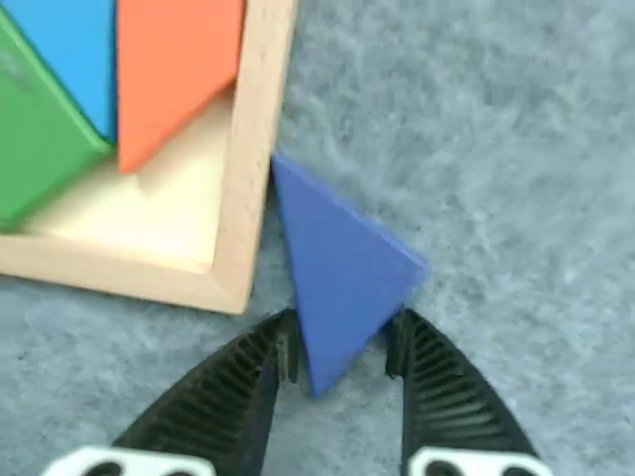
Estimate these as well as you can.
<question>Estimate the camera's range to the dark blue wooden triangle at (x=342, y=264). Round it. Tell me briefly.</question>
<answer>The dark blue wooden triangle at (x=342, y=264) sits about 11 cm away.</answer>
<question>Estimate the camera's range to pixel (x=572, y=363). Round it. Tell me briefly.</question>
<answer>Pixel (x=572, y=363) sits about 12 cm away.</answer>
<question>Estimate the camera's range to pixel (x=471, y=445). Round it. Tell me briefly.</question>
<answer>Pixel (x=471, y=445) sits about 8 cm away.</answer>
<question>Estimate the camera's range to the square wooden tray at (x=254, y=148). Round it. Tell me briefly.</question>
<answer>The square wooden tray at (x=254, y=148) sits about 10 cm away.</answer>
<question>Estimate the camera's range to pixel (x=98, y=185). Round it. Tell me briefly.</question>
<answer>Pixel (x=98, y=185) sits about 11 cm away.</answer>
<question>Estimate the camera's range to pixel (x=202, y=458). Round it. Tell me briefly.</question>
<answer>Pixel (x=202, y=458) sits about 8 cm away.</answer>
